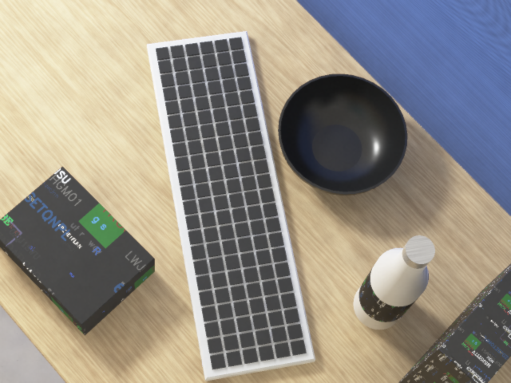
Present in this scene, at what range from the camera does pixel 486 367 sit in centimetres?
107.4

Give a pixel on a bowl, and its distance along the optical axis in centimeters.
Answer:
[342, 134], 138.3 centimeters

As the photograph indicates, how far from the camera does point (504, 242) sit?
135.5 cm

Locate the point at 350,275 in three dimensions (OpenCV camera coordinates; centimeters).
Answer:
(11.5, 10.2, 132.5)

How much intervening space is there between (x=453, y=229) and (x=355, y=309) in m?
0.166

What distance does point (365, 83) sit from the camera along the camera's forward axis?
4.460 feet

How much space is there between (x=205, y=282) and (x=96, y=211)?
15.2 cm

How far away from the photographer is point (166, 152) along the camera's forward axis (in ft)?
4.417

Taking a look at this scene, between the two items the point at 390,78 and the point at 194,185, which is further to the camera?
the point at 390,78

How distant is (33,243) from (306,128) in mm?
370

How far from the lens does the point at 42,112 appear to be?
1365 millimetres

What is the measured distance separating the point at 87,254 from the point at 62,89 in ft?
0.794

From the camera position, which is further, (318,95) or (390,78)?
(390,78)

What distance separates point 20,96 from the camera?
1.370 meters

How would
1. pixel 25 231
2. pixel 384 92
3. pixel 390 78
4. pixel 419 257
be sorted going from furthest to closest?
pixel 390 78 → pixel 384 92 → pixel 25 231 → pixel 419 257

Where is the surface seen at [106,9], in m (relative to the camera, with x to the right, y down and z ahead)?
(-0.193, -0.237, 1.421)

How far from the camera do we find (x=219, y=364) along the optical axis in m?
1.259

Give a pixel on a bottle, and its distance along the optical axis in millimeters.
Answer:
(394, 283), 1156 millimeters

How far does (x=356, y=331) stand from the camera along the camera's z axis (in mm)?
1302
